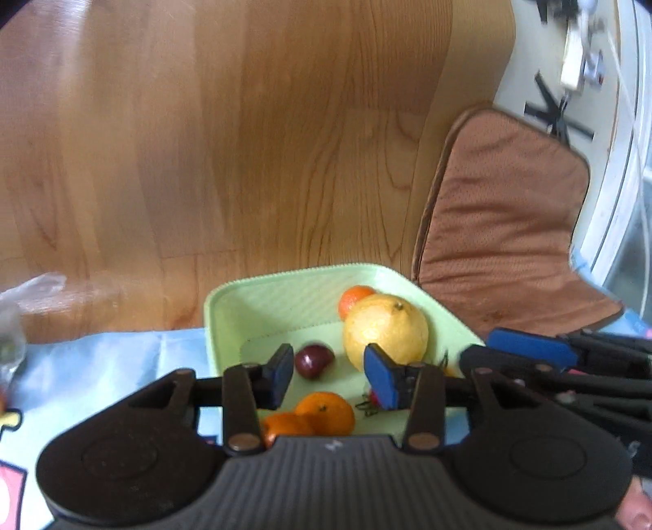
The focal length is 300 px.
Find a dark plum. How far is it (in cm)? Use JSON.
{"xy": [314, 361], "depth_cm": 21.7}
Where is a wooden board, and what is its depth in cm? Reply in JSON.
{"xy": [244, 142], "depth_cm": 23.1}
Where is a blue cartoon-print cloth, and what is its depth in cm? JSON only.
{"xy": [102, 359], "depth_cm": 20.4}
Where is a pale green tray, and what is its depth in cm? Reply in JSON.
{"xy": [228, 302], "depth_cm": 24.0}
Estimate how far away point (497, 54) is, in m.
0.220
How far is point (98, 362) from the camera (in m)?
0.200
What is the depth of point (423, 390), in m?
0.084
